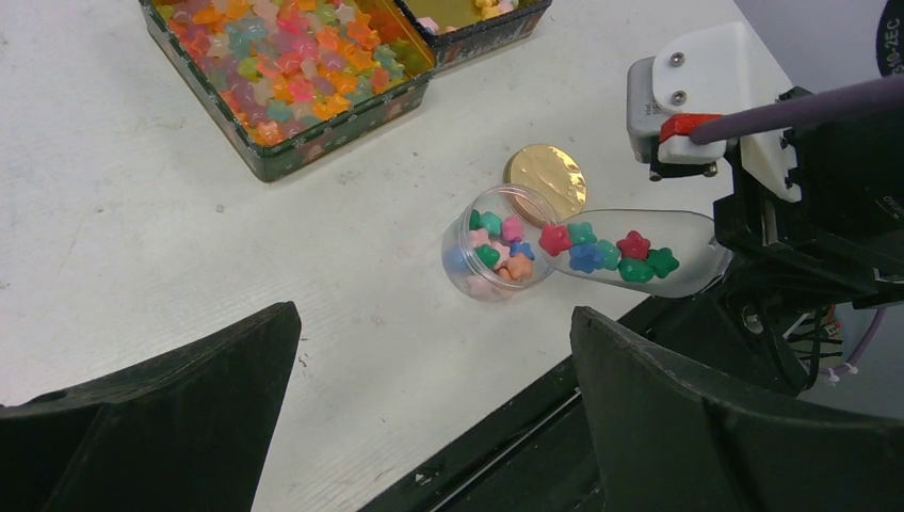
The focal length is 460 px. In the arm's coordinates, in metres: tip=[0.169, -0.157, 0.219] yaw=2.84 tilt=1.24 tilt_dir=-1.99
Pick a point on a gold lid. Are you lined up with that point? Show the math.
Gold lid: at (541, 170)
Where the gripper would land if lowered vertically: (347, 372)
Gap right in the picture ≈ 0.163 m
Gap up in the picture ≈ 0.193 m
Picture right, in the arm's axes = (cos(yaw), sin(yaw)) = (cos(2.84), sin(2.84)) = (-0.955, 0.297)
Picture up, in the arm's axes = (-sin(yaw), cos(yaw)) = (-0.297, -0.955)
Move = gap right × picture right + gap up × picture up = 0.163 × (-0.955, 0.297) + 0.193 × (-0.297, -0.955) = (-0.213, -0.136) m
Target = tip + move = (0.169, -0.157) + (-0.213, -0.136) = (-0.044, -0.293) m
Length of the move = √((-0.213)² + (-0.136)²) = 0.253 m
Lined up (within 0.02 m)? 0.253 ≥ 0.02, so no
